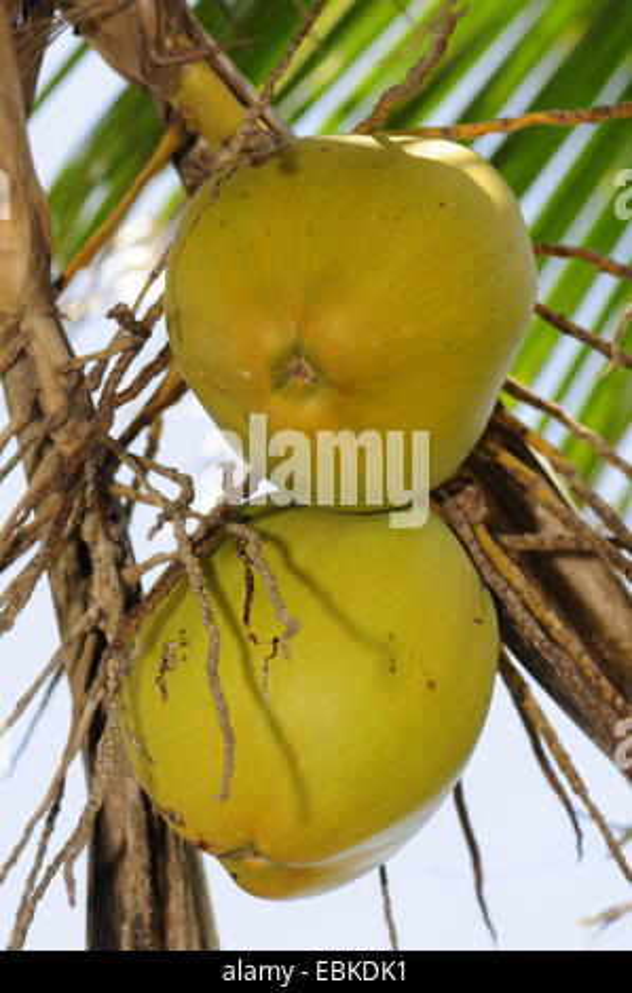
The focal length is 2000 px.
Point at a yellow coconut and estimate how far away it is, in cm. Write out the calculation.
Pixel: (318, 702)
Endpoints: (191, 841), (449, 533)
Size in the image = sqrt((449 - 191)**2 + (841 - 533)**2) = 402 px
Actual size ~ 21.3 cm
Distance = focal length * actual size / size in the image = 2000 * 21.3 / 402 = 106.0 cm
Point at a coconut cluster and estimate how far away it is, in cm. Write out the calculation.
Pixel: (358, 586)
Endpoints: (282, 896), (377, 142)
Size in the image = sqrt((377 - 282)**2 + (896 - 142)**2) = 760 px
Actual size ~ 39.8 cm
Distance = focal length * actual size / size in the image = 2000 * 39.8 / 760 = 104.7 cm
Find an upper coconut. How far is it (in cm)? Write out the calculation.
Pixel: (354, 292)
Endpoints: (168, 296), (531, 288)
Size in the image = sqrt((531 - 168)**2 + (296 - 288)**2) = 363 px
Actual size ~ 18.8 cm
Distance = focal length * actual size / size in the image = 2000 * 18.8 / 363 = 103.6 cm
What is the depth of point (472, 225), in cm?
103.6
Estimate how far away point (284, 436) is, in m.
1.051
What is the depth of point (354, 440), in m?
1.043
